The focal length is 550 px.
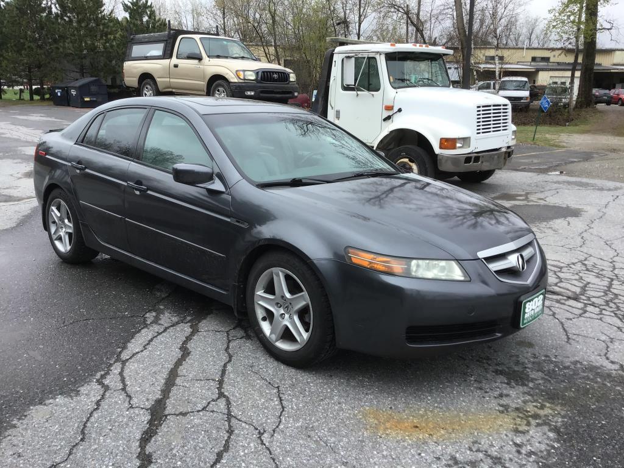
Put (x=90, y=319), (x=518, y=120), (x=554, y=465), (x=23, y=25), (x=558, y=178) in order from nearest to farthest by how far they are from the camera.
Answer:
(x=554, y=465) → (x=90, y=319) → (x=558, y=178) → (x=518, y=120) → (x=23, y=25)

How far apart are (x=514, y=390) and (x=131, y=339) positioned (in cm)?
244

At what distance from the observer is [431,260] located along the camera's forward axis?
2.95m

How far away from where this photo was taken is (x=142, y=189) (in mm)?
4098

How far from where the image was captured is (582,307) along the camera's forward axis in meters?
4.34

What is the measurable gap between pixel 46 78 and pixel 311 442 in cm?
3733

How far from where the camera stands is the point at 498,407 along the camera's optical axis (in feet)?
9.73

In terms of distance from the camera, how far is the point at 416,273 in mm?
2902

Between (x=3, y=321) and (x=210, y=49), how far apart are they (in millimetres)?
11437

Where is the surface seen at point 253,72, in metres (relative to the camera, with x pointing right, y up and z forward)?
(-1.43, 3.94, 13.48)

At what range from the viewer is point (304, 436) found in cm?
270

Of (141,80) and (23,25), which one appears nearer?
(141,80)

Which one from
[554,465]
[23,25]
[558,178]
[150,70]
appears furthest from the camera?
[23,25]

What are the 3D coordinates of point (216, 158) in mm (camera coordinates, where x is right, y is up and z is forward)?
(-650, 510, 3744)

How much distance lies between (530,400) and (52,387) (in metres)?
2.67

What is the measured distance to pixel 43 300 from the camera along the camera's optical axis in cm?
439

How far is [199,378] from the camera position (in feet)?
10.6

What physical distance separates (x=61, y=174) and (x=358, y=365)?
10.8 ft

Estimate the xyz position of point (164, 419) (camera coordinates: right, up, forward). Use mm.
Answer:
(-750, -945, 2816)

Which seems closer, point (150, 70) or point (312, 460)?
point (312, 460)

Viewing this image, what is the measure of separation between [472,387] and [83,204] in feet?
11.3

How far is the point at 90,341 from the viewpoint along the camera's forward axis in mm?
3689
